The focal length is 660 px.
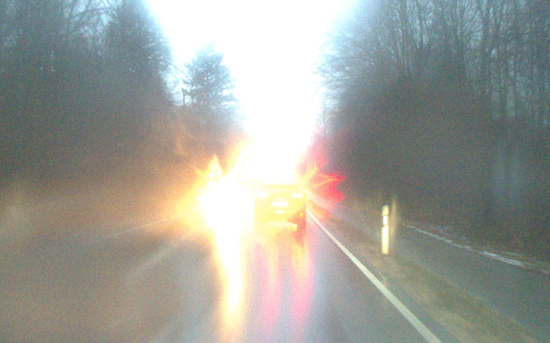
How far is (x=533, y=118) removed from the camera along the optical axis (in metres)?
28.9

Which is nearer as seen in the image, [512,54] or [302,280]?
[302,280]

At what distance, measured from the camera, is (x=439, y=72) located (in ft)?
108

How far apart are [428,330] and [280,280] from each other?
45.9 ft

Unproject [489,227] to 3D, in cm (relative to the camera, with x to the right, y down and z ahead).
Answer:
(892, 221, 2714)

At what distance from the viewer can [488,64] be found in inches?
1121

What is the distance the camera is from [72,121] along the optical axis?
38.3 meters

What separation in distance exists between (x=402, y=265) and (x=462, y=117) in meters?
22.1

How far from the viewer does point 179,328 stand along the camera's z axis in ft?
22.7

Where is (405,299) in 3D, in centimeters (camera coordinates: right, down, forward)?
(169, 158, 847)

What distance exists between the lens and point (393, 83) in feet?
129

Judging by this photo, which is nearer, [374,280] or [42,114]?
[374,280]

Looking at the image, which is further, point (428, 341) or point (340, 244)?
point (340, 244)

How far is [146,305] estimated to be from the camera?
27.9 feet

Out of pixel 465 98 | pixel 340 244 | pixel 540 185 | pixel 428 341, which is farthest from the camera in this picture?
pixel 465 98

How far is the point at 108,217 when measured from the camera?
38.5 metres

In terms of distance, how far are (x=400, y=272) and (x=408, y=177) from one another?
369 cm

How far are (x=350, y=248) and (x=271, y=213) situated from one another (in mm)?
5933

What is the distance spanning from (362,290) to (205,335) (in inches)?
127

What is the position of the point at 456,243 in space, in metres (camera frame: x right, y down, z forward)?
(5.66, 2.15, 20.34)

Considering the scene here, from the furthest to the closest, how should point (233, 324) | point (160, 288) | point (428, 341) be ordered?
point (160, 288) → point (233, 324) → point (428, 341)

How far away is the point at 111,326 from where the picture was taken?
23.3 ft

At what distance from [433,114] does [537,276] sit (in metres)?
25.5
